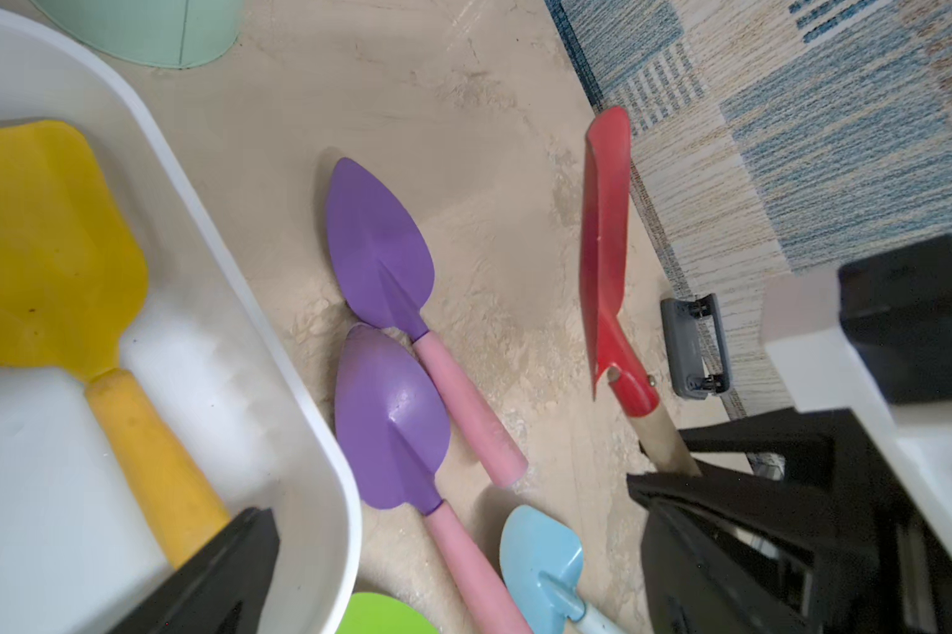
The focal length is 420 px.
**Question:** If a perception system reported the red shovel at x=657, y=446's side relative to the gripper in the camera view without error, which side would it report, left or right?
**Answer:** right

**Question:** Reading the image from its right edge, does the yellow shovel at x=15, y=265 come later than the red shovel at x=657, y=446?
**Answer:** yes

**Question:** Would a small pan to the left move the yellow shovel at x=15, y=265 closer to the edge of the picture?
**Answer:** no

